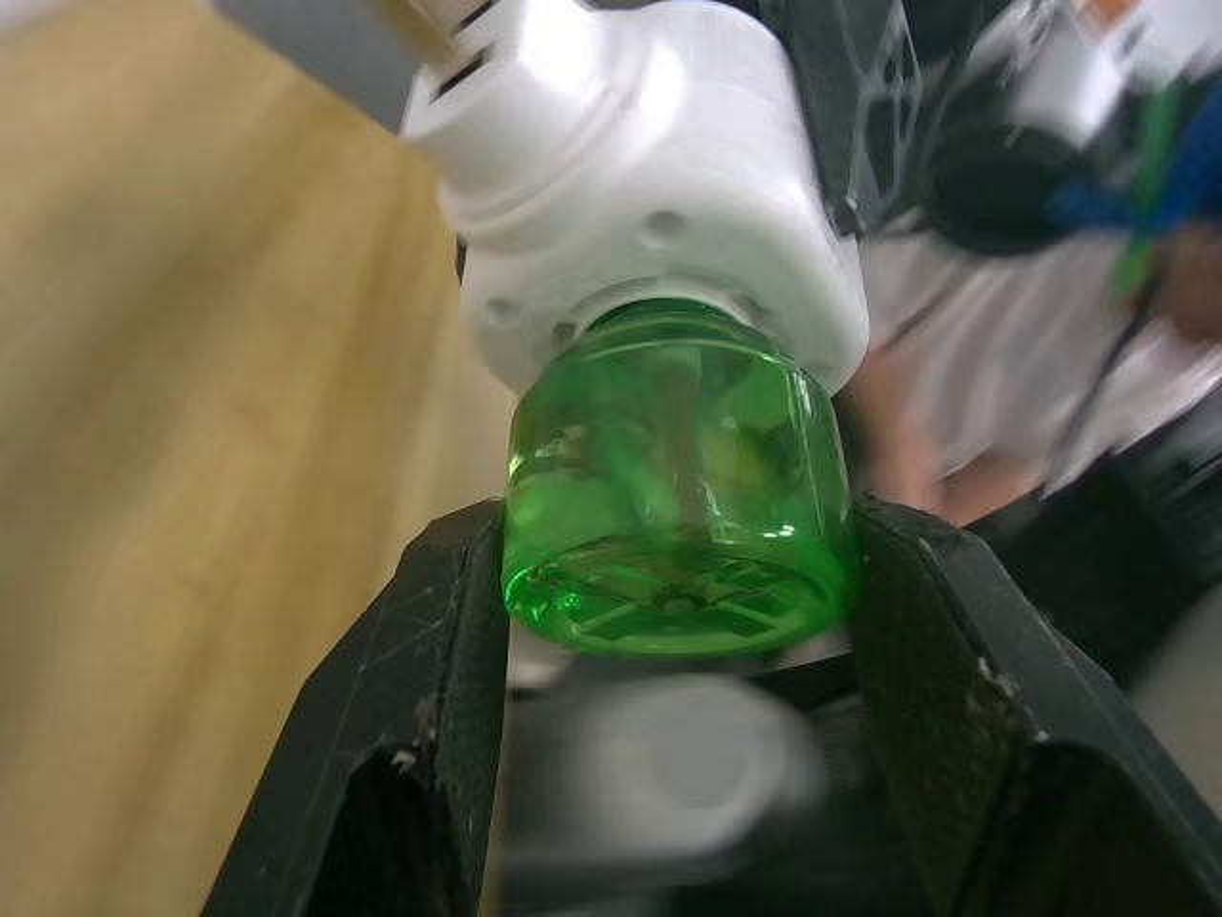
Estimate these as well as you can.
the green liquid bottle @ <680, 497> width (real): 3.9 centimetres
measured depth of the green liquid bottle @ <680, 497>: 7.5 centimetres
